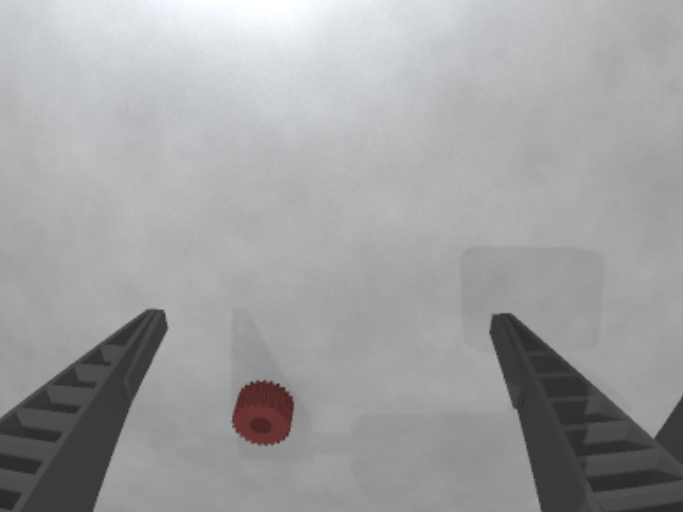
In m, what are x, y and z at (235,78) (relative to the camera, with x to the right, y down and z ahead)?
(-0.036, -0.059, 0.175)

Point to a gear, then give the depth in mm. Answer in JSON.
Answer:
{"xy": [264, 405], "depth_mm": 219}

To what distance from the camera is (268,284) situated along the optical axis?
0.691ft

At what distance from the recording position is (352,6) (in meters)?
0.163

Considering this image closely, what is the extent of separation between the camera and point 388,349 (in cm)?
22.2

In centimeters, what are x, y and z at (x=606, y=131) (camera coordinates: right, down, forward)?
(9.3, -4.5, 17.6)

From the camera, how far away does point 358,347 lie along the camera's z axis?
22.2 centimetres

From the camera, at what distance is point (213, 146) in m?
0.187

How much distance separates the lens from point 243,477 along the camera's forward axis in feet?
0.866

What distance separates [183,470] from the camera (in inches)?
10.42

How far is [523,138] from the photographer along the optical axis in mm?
180
